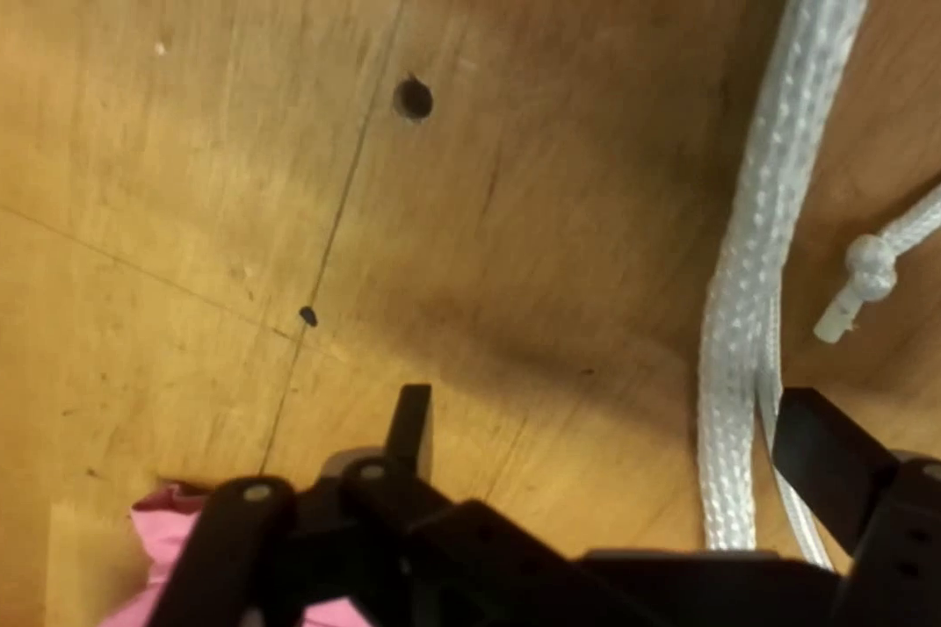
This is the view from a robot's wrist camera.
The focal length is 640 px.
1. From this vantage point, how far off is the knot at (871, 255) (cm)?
14.6 centimetres
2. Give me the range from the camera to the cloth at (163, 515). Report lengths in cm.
22.2 centimetres
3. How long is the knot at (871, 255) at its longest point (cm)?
1.6 centimetres
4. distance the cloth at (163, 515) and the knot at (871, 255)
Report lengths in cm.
22.7 centimetres
